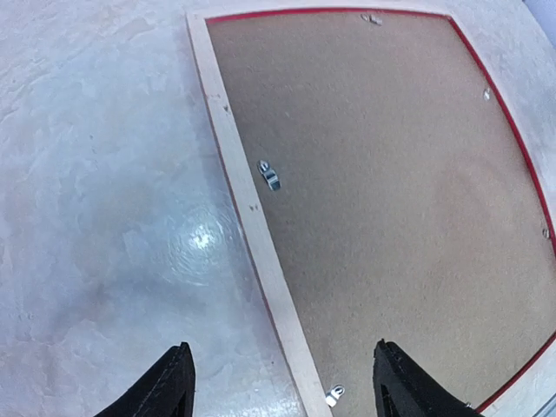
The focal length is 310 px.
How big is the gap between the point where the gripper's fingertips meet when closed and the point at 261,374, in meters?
0.116

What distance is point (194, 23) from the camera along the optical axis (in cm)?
23.4

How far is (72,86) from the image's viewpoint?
0.214 meters

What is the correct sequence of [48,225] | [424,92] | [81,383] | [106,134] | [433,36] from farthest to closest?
[433,36] > [424,92] > [106,134] > [48,225] > [81,383]

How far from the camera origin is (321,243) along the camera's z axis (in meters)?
0.208

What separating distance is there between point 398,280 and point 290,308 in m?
0.084

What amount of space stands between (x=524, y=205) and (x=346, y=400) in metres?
0.264

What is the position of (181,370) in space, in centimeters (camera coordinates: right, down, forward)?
(-3.0, 5.0, 8.3)

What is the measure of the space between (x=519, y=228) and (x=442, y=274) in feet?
0.404

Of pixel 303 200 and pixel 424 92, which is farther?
pixel 424 92

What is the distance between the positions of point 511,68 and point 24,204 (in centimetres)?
59.7

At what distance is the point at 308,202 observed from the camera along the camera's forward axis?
0.214m

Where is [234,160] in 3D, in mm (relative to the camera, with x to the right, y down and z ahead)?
(-30, -33, 207)

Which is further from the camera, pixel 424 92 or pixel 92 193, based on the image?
pixel 424 92

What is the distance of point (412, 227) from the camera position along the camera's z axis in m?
0.222

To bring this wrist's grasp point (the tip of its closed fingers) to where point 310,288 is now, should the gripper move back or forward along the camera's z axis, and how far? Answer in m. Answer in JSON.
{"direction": "forward", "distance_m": 0.106}

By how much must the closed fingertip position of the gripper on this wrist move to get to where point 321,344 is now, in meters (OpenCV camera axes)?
(0.028, 0.041, 0.099)

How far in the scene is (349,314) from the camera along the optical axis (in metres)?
0.200

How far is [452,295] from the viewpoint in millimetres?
214

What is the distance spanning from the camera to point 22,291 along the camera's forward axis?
171 millimetres

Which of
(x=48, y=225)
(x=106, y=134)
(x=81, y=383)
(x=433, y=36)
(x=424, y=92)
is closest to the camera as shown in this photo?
(x=81, y=383)

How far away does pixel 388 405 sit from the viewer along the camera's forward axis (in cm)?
7.9

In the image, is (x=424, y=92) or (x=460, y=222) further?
(x=424, y=92)

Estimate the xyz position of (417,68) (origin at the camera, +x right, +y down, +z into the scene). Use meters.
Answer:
(0.139, -0.141, 0.264)

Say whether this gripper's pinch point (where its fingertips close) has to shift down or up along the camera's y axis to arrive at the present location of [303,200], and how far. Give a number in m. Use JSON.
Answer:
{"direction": "up", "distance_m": 0.057}

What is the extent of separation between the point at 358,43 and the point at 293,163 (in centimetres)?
14.7

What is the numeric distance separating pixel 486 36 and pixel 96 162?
51.6 cm
